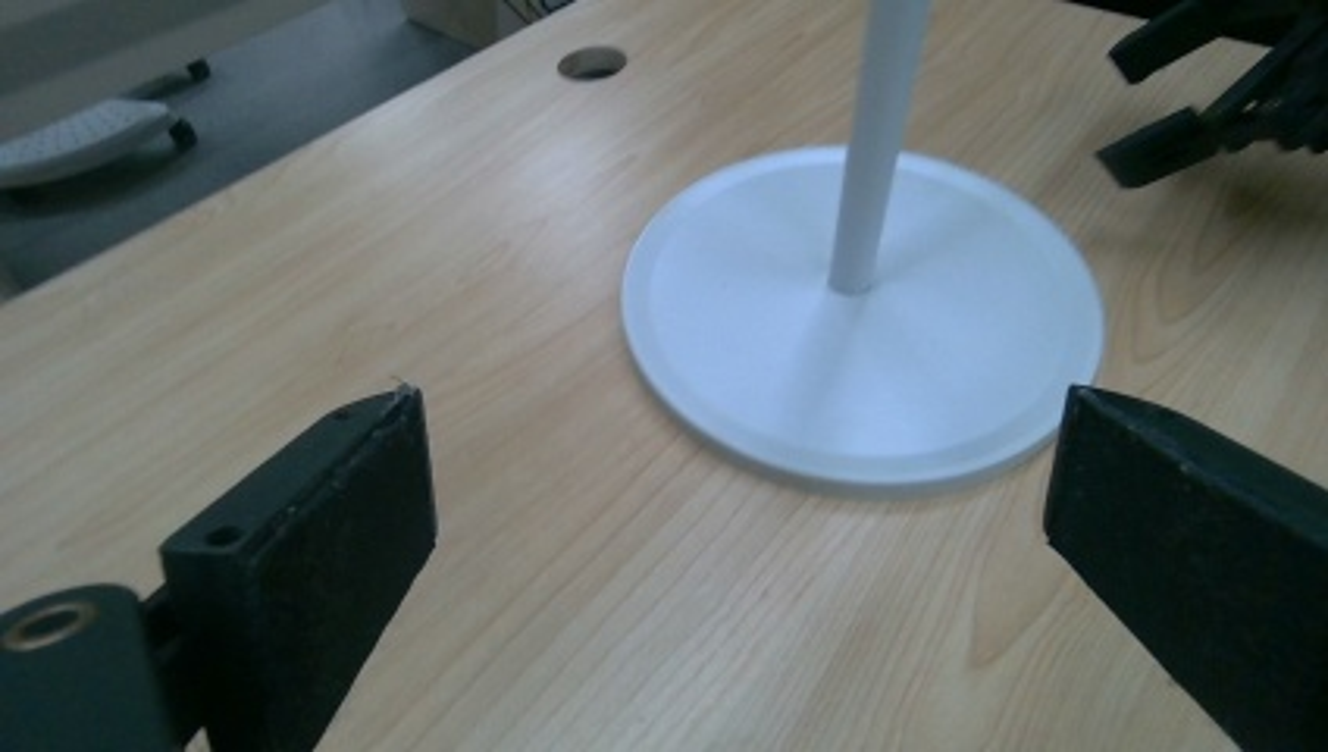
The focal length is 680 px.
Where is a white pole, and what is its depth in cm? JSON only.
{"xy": [900, 36], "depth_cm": 21.7}
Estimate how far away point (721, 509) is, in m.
0.250
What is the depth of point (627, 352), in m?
0.302
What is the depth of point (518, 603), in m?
0.235
